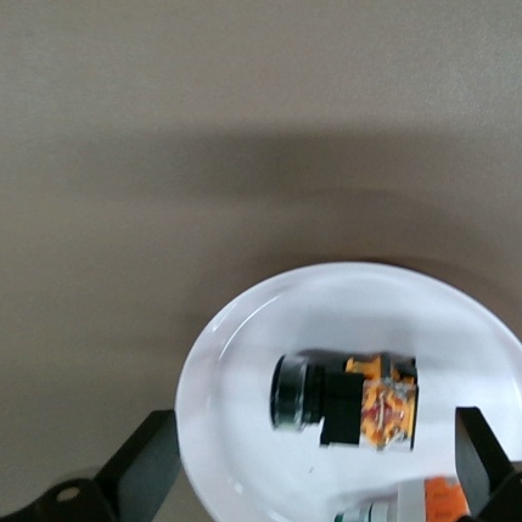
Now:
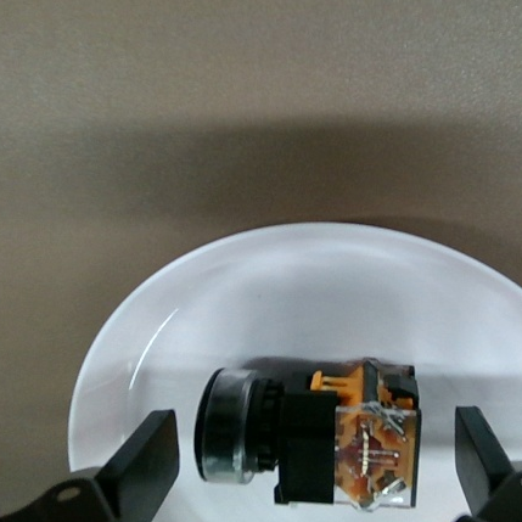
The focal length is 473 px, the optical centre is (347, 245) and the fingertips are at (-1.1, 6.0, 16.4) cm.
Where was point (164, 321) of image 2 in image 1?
[245, 320]
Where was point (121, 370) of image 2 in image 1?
[214, 351]
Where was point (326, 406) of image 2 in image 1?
[356, 382]
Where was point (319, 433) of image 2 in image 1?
[351, 400]
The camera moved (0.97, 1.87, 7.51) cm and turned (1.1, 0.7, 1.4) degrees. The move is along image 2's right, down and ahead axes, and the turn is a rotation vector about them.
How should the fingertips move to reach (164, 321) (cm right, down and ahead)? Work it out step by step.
In image 1: (245, 320)
Lens distortion: small
Corrected for the turn = (245, 320) rotated by (-1.1, -0.7, -1.4) degrees = (241, 332)
Disparity in x = 241 - 164 = 77 px
Pixels from centre = 241 - 347 = -106 px
Depth = (focal length * move right - pixels from centre * move ahead) / disparity = (473 * 0.97 - (-106) * 7.51) / 77 = (458.81 - (-796.06)) / 77 = 1254.87 / 77 = 16.3 cm
Right of the camera = (x - centre x) * depth / focal length = (164 - 347) * 16.3 / 473 = -6.3 cm
Down from the camera = (y - centre y) * depth / focal length = (321 - 245) * 16.3 / 473 = 2.6 cm
From the fingertips = (right, down, depth) - fingertips = (-6.3, 2.6, 16.3) - (-1.1, 6.0, 16.4) = (-5.2, -3.4, -0.1) cm
Between the fingers? no
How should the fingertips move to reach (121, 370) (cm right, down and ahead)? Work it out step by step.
In image 1: (214, 351)
Lens distortion: small
Corrected for the turn = (214, 351) rotated by (-1.1, -0.7, -1.4) degrees = (210, 364)
Disparity in x = 210 - 121 = 89 px
Pixels from centre = 210 - 347 = -137 px
Depth = (focal length * move right - pixels from centre * move ahead) / disparity = (473 * 0.97 - (-137) * 7.51) / 89 = (458.81 - (-1028.87)) / 89 = 1487.68 / 89 = 16.7 cm
Right of the camera = (x - centre x) * depth / focal length = (121 - 347) * 16.7 / 473 = -8.0 cm
Down from the camera = (y - centre y) * depth / focal length = (370 - 245) * 16.7 / 473 = 4.4 cm
From the fingertips = (right, down, depth) - fingertips = (-8.0, 4.4, 16.7) - (-1.1, 6.0, 16.4) = (-6.9, -1.6, 0.3) cm
Between the fingers? no
